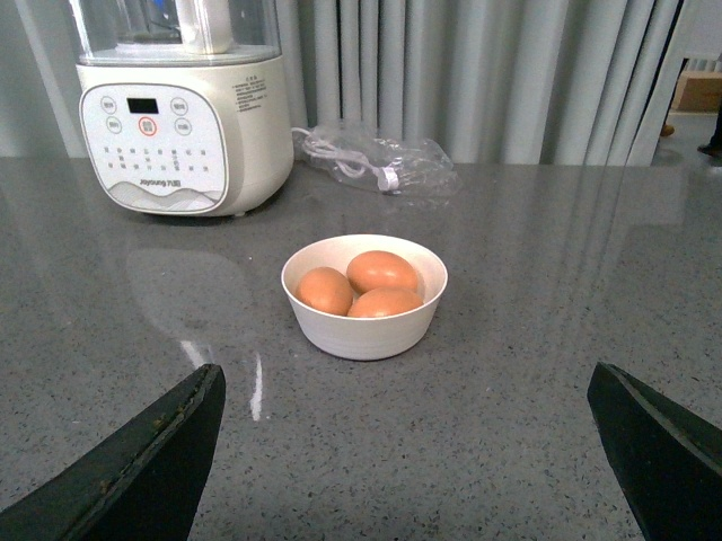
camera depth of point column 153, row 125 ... 0.44 m
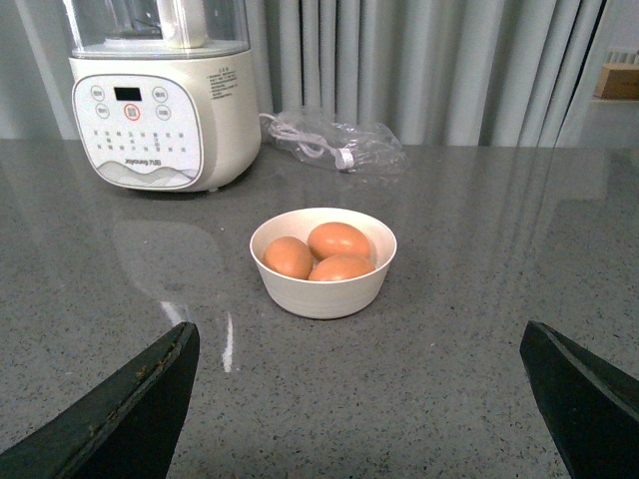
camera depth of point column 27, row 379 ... 0.26 m
